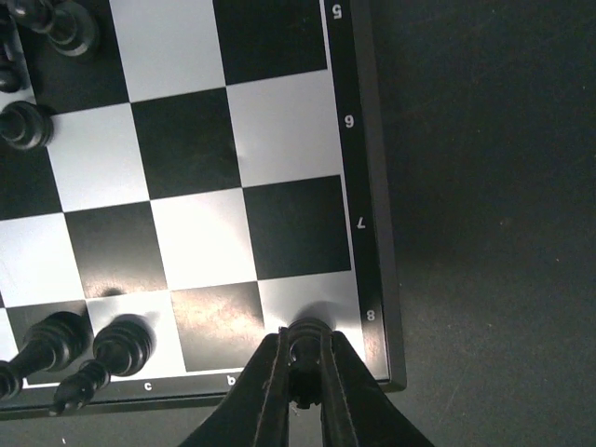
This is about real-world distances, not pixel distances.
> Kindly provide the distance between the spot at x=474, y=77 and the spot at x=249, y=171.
Estimated: 3.2 in.
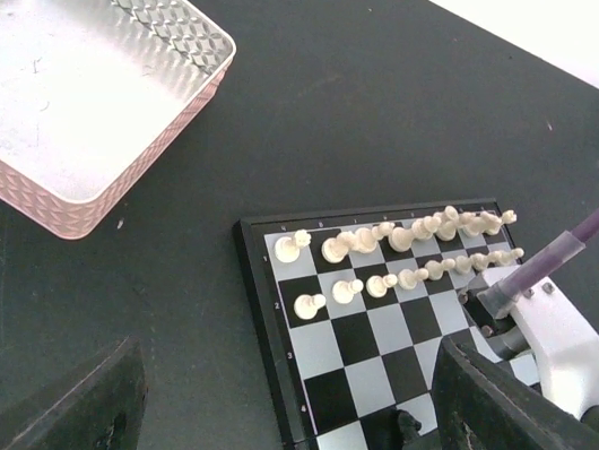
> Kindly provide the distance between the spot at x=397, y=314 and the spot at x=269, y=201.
Estimated: 4.9 in.
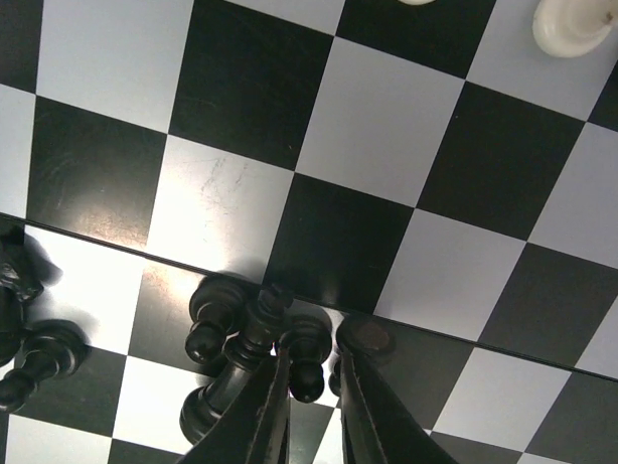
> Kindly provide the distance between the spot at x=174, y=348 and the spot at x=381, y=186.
Estimated: 2.9 in.
